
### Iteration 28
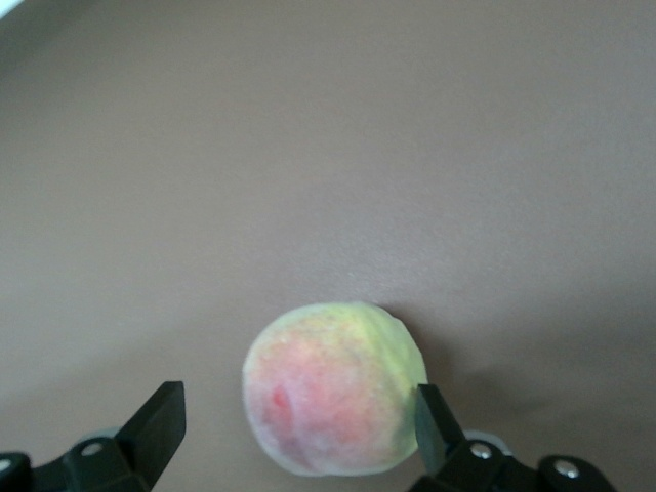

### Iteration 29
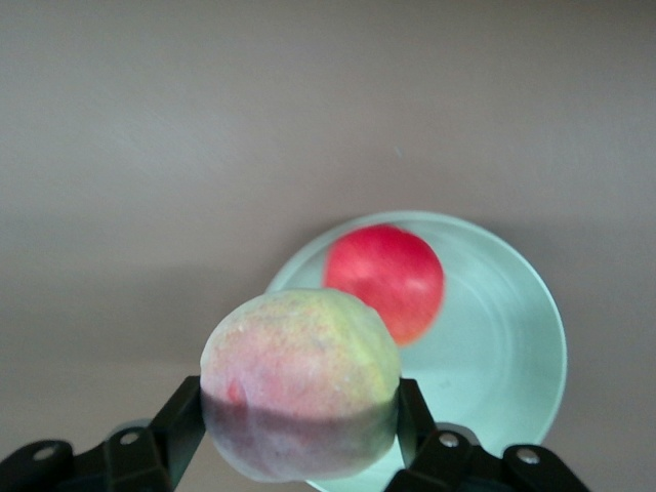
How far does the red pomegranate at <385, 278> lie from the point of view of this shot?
22.6 cm
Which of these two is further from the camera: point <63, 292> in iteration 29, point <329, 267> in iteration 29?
point <63, 292> in iteration 29
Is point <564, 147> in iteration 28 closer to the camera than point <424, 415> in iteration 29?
no
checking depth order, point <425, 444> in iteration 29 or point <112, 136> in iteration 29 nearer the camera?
point <425, 444> in iteration 29
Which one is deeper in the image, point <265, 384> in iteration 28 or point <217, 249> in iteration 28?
point <217, 249> in iteration 28
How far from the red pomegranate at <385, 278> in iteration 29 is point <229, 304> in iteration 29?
13.7 cm
